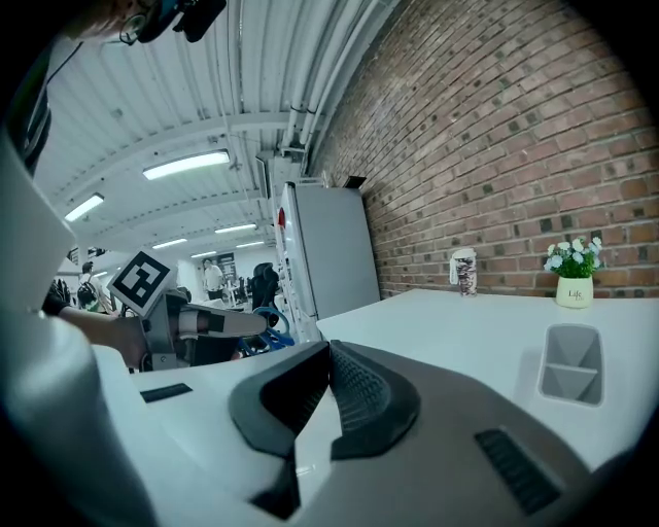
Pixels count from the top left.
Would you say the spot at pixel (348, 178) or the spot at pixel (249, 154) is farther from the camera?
the spot at pixel (249, 154)
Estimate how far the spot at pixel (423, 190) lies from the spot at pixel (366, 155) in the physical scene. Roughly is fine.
around 58 cm
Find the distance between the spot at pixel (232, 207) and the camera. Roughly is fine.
around 320 cm
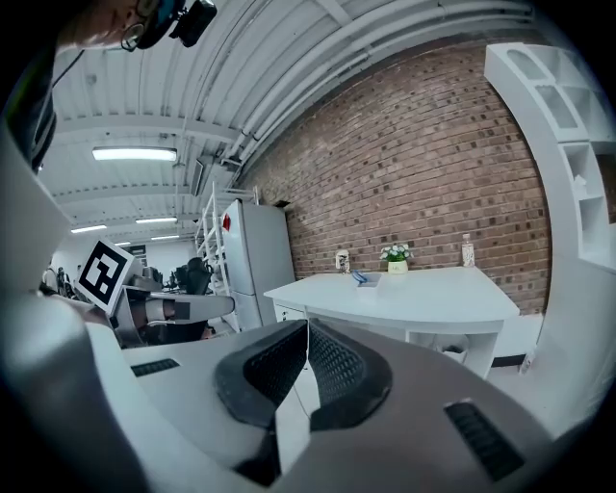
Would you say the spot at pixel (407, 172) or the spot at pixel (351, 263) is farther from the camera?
the spot at pixel (351, 263)
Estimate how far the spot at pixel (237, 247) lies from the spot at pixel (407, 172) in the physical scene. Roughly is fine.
around 143 cm
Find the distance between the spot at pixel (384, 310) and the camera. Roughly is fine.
around 45 cm
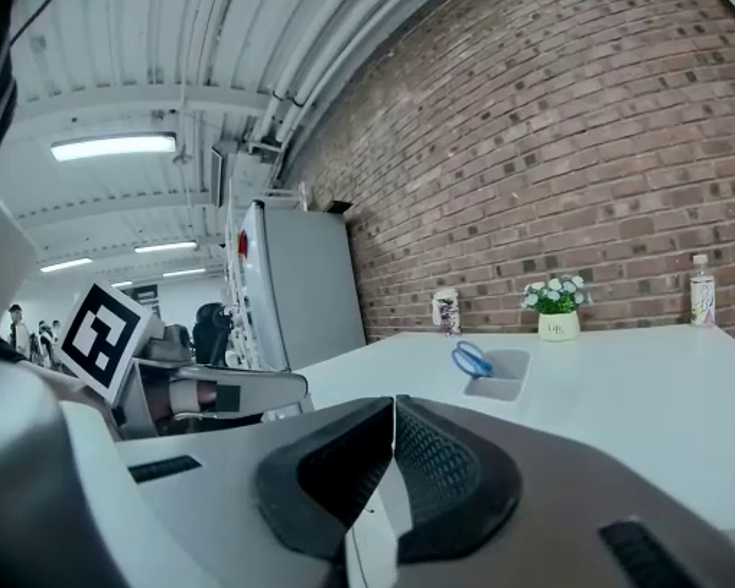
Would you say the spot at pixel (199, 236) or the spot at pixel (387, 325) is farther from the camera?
the spot at pixel (199, 236)
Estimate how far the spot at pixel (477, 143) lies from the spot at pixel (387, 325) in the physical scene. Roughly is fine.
around 98 cm
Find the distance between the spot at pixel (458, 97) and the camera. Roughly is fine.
around 65 cm
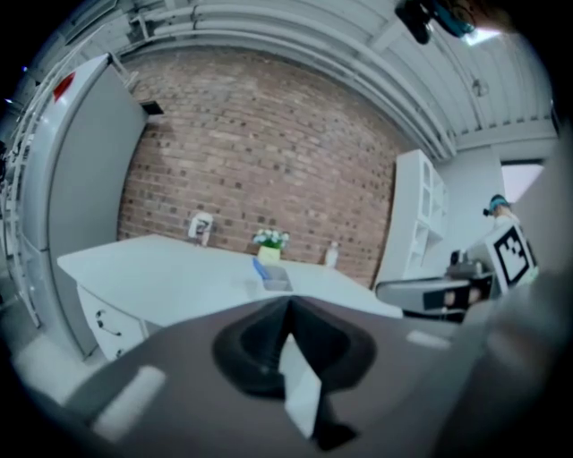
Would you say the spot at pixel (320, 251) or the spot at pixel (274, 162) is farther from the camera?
the spot at pixel (320, 251)
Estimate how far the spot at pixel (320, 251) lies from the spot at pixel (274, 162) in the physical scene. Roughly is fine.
around 67 cm
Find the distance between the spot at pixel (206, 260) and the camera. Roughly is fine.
around 53 cm
